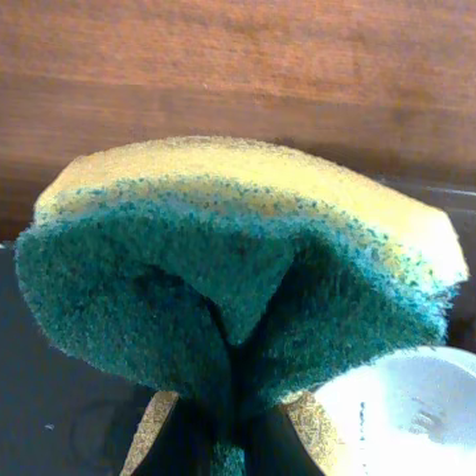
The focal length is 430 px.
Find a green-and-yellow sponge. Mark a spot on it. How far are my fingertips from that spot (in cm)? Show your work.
Where the fingertips would meet: pixel (229, 391), depth ≈ 9.5 cm
Green-and-yellow sponge: pixel (233, 270), depth ≈ 6.6 cm
Forward = object depth - fingertip depth = 6.6 - 9.5 = -2.9 cm
Right of the fingertips ≈ 0.1 cm
Down from the fingertips ≈ -2.9 cm
Distance = √(forward² + right² + down²) = √((-2.9)² + 0.1² + (-2.9)²) = 4.1 cm
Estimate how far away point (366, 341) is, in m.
0.065
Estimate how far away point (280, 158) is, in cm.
6.6
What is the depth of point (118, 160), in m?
0.063
